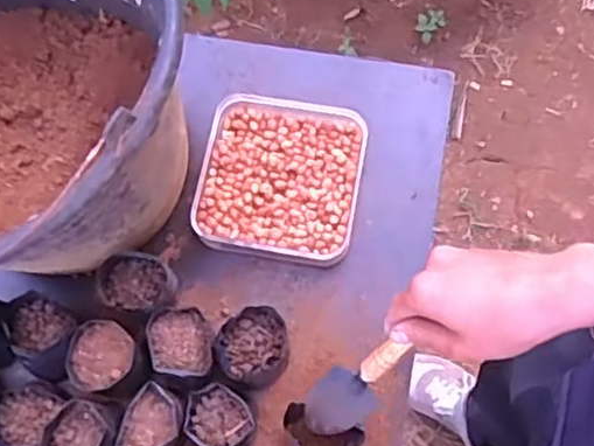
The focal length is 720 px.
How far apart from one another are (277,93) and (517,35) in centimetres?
103.4

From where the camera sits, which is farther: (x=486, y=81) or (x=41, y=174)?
(x=486, y=81)

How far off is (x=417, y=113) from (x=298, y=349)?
0.269 meters

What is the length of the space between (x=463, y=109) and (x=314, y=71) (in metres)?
0.878

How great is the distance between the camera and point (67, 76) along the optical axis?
676mm

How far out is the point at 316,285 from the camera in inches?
27.34

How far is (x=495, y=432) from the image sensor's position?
1214 mm

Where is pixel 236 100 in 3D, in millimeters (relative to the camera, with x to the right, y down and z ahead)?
(-61, -123, 717)

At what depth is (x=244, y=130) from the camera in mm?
720

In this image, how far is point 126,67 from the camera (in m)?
0.656

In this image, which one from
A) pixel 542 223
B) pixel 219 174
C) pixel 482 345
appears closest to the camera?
pixel 482 345

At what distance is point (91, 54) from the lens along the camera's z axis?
66.1 centimetres

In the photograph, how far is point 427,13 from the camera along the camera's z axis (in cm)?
155.9

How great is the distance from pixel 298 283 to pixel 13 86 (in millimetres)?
326

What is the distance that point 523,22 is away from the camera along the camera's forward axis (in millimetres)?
1611

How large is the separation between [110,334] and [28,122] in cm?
20.9

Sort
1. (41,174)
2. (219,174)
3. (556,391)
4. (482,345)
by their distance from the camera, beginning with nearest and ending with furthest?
1. (482,345)
2. (556,391)
3. (41,174)
4. (219,174)

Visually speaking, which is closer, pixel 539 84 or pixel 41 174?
pixel 41 174

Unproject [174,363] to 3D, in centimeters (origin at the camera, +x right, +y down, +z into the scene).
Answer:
(-10.7, 12.2, 63.5)

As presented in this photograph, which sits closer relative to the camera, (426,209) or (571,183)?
(426,209)

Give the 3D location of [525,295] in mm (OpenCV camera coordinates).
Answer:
(136, 43, 438)

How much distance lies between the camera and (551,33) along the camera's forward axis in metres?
1.609

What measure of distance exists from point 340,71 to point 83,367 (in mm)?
388
